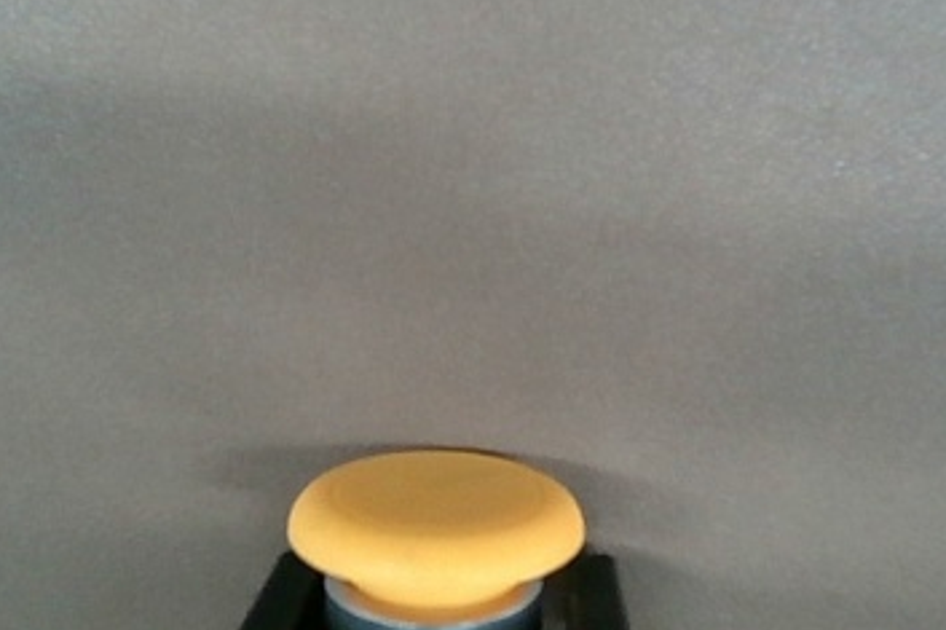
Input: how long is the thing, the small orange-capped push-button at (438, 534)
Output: Best guess, 37 millimeters.
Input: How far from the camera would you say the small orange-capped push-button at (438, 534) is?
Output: About 128 millimeters from the camera.
